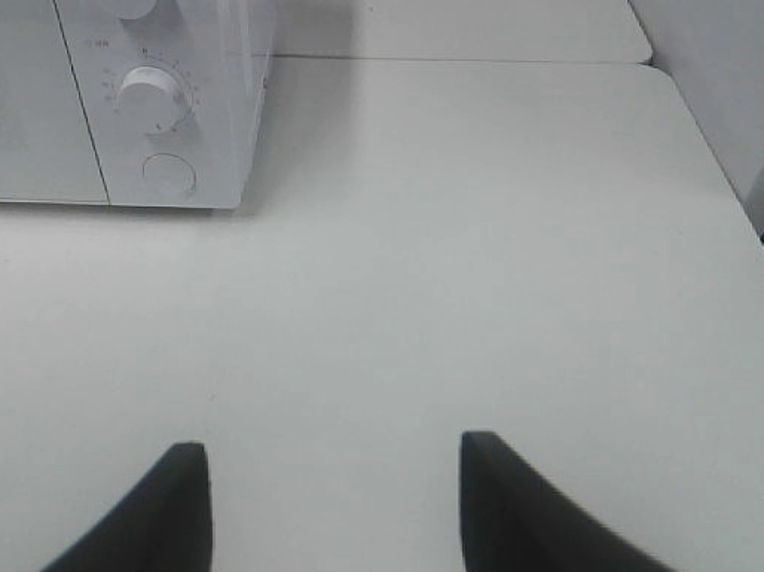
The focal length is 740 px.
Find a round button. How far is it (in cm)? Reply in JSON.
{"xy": [168, 173], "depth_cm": 49.9}
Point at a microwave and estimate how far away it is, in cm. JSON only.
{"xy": [69, 83], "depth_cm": 45.1}
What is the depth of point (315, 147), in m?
0.591
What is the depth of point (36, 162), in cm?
49.7
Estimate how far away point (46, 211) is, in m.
0.539
